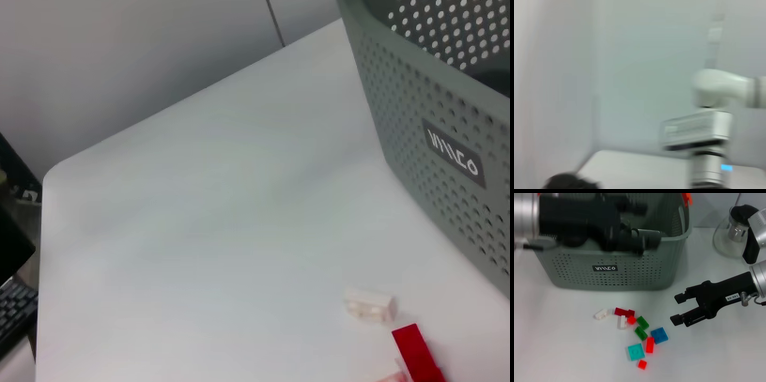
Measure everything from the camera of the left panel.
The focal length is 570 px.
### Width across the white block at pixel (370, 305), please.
Probably around 1.8 centimetres.

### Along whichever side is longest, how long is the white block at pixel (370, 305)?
Maybe 3.4 centimetres.

